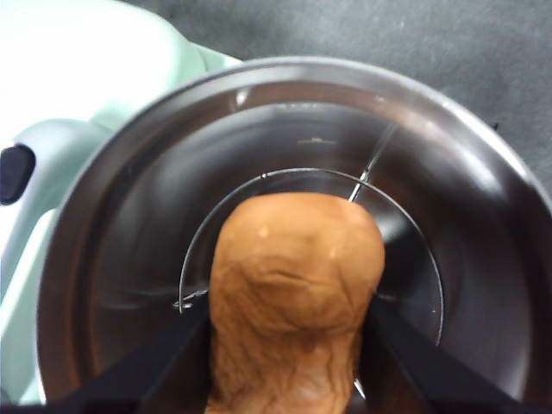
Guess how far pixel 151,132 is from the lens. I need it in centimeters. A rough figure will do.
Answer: Roughly 11 centimeters.
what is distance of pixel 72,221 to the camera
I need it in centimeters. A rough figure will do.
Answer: Roughly 11 centimeters.
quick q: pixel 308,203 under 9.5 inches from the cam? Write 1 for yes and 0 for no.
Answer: 1
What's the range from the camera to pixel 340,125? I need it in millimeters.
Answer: Roughly 109 millimeters.
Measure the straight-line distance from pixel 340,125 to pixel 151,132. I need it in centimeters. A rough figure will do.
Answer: Roughly 5 centimeters.
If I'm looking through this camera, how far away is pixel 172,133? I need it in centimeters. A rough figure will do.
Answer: Roughly 11 centimeters.
